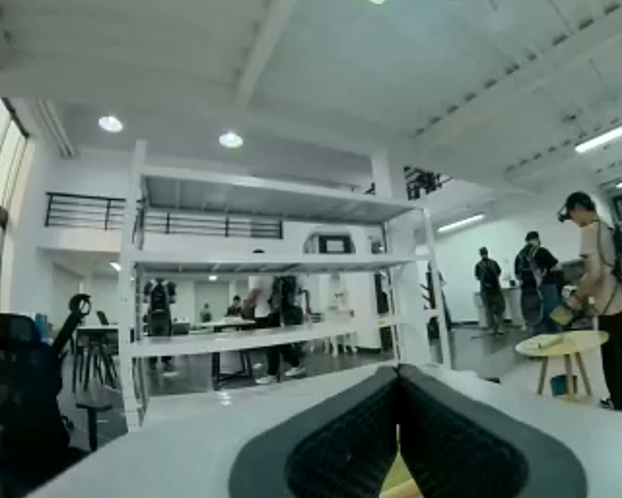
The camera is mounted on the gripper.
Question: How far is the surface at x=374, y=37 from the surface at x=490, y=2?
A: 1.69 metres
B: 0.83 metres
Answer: B

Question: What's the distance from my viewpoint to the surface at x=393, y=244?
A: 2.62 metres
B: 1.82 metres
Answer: A

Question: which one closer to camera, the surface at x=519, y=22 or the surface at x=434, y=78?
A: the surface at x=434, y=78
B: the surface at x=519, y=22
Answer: B

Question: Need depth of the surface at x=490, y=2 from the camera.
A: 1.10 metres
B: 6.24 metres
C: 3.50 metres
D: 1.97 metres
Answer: A

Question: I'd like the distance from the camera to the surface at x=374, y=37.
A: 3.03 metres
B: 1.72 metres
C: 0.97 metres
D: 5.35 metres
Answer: B

